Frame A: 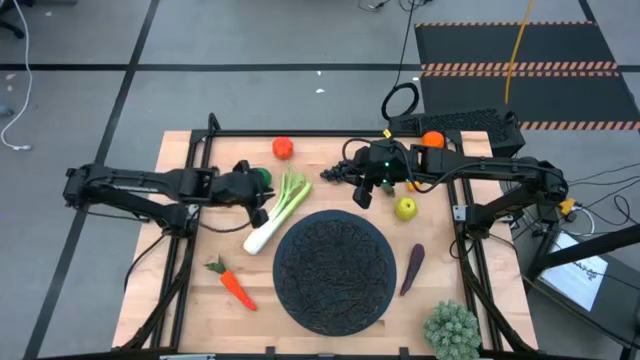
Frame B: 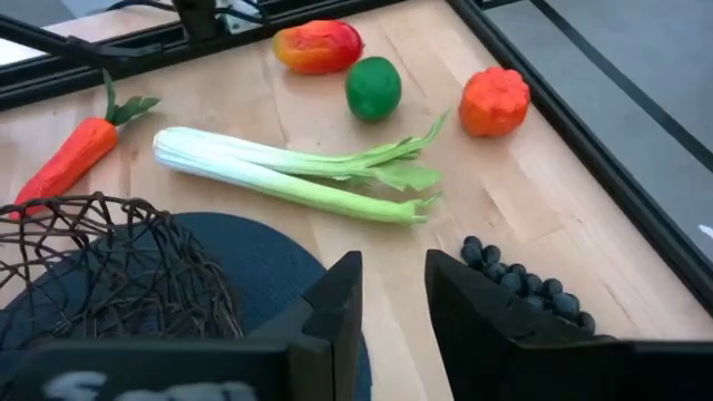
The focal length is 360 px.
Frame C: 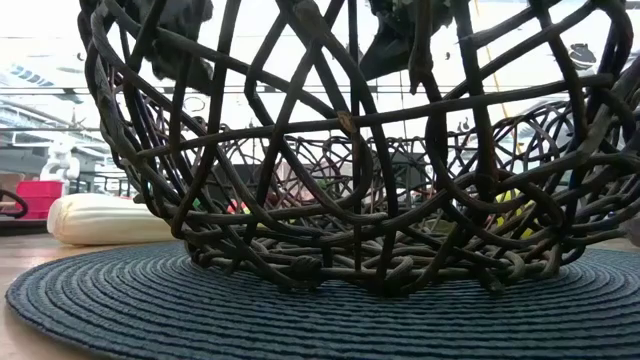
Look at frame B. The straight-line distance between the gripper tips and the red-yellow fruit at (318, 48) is 40.4 cm.
